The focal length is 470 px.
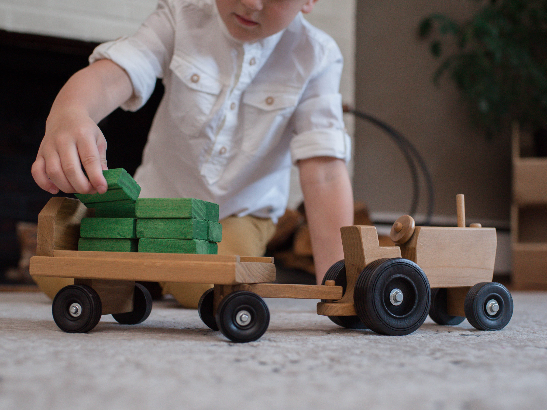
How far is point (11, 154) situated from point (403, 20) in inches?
74.9

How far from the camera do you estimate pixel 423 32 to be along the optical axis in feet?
7.71

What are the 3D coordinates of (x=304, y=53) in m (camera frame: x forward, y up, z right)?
(1.00, 0.32, 0.07)

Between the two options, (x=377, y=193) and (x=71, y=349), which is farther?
(x=377, y=193)

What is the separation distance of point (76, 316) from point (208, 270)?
7.2 inches

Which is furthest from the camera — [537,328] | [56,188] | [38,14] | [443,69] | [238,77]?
[443,69]

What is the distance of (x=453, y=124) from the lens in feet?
7.90

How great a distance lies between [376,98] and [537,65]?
2.43 ft

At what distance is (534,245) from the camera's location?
6.46 feet

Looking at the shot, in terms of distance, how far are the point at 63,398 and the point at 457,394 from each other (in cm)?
26

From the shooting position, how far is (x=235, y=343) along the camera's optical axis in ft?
1.66

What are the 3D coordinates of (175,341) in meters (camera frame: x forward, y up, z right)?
(0.50, -0.15, -0.10)

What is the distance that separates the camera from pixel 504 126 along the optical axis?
7.73 ft

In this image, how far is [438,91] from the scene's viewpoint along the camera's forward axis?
2411 millimetres

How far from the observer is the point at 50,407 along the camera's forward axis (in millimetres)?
284

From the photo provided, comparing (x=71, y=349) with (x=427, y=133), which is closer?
(x=71, y=349)

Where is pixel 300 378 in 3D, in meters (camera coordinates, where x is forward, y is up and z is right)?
(0.36, -0.13, 0.02)

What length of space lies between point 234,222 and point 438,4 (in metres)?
1.89

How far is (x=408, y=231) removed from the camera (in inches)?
24.5

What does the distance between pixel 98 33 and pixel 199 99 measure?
1.02 m

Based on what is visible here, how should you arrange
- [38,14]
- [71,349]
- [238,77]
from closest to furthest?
[71,349] < [238,77] < [38,14]

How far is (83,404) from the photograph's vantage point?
0.29 meters

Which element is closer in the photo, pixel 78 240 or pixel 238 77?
pixel 78 240
